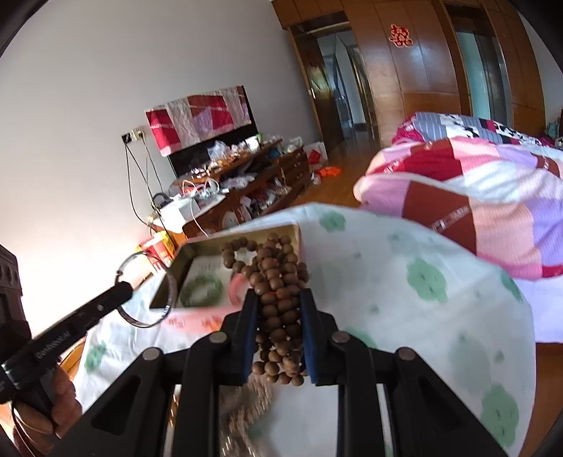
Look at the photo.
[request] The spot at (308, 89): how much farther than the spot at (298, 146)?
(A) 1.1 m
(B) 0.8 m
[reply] B
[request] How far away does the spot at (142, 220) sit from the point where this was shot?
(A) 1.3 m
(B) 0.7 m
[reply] A
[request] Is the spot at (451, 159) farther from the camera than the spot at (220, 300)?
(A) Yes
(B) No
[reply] A
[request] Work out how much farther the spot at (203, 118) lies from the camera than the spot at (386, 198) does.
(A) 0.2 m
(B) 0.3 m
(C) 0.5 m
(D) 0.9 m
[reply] D
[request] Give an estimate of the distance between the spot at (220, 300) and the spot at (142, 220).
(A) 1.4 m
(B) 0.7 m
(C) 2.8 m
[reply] A
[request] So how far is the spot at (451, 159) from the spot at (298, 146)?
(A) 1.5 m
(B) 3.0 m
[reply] A
